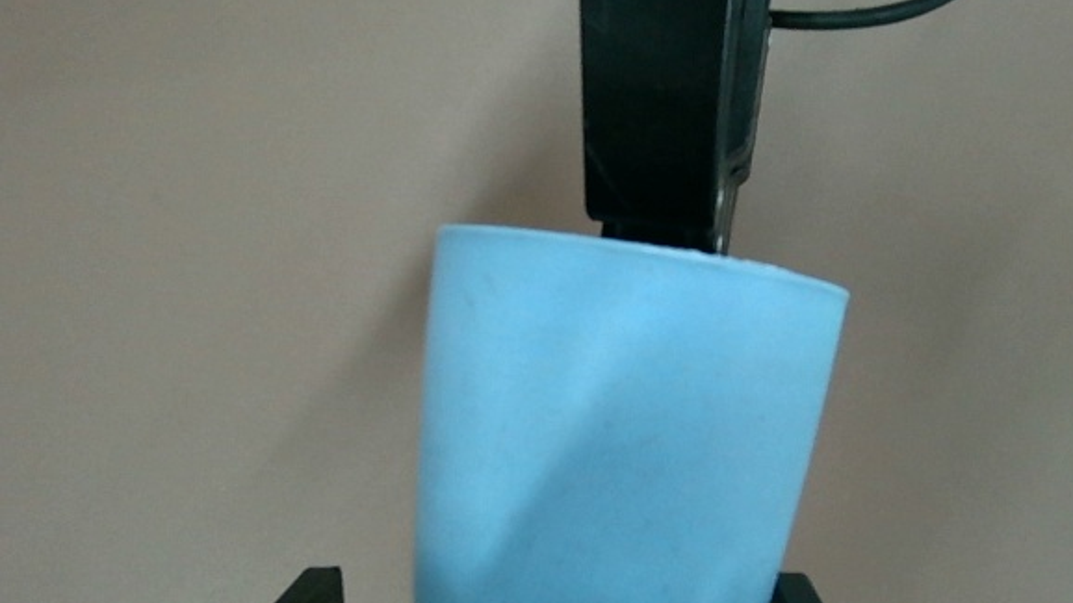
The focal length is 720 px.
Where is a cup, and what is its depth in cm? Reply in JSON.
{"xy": [624, 394], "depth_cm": 11.5}
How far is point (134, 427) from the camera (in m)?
0.406
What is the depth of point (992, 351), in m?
0.488
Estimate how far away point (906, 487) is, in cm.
46.6
